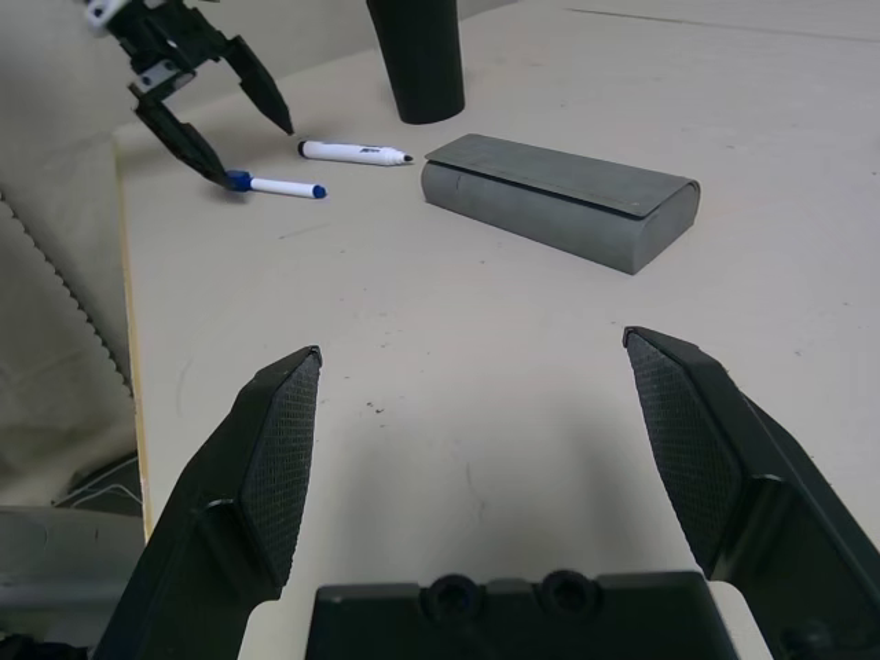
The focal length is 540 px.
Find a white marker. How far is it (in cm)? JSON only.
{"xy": [365, 154], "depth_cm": 38.3}
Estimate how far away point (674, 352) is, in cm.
10.8
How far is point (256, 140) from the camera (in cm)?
47.2
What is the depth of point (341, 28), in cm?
93.7
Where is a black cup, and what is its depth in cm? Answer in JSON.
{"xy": [417, 30], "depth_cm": 38.0}
